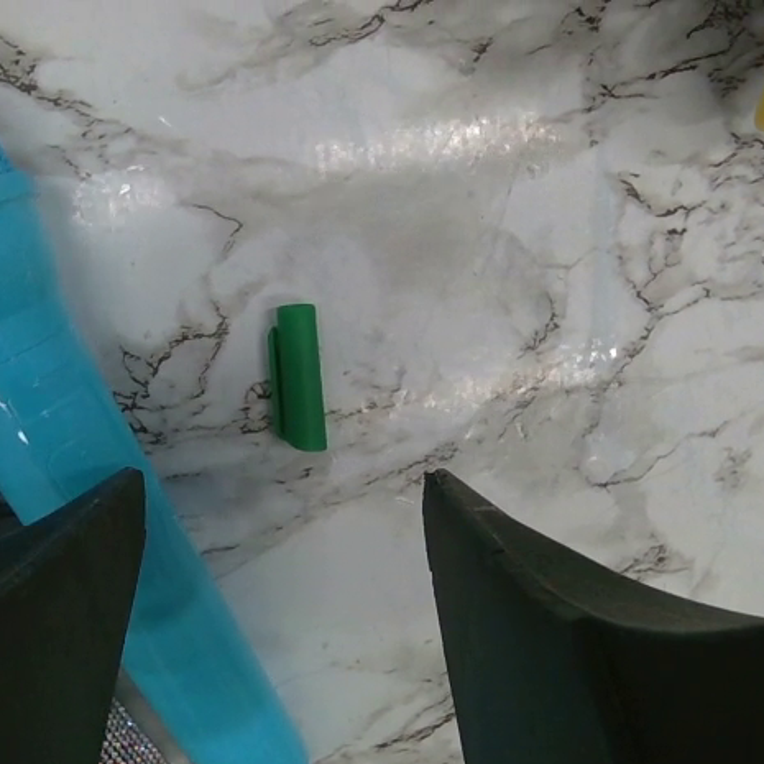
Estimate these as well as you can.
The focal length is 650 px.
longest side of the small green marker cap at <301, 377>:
0.041 metres
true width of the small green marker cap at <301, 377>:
0.015 metres
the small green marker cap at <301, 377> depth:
0.181 metres
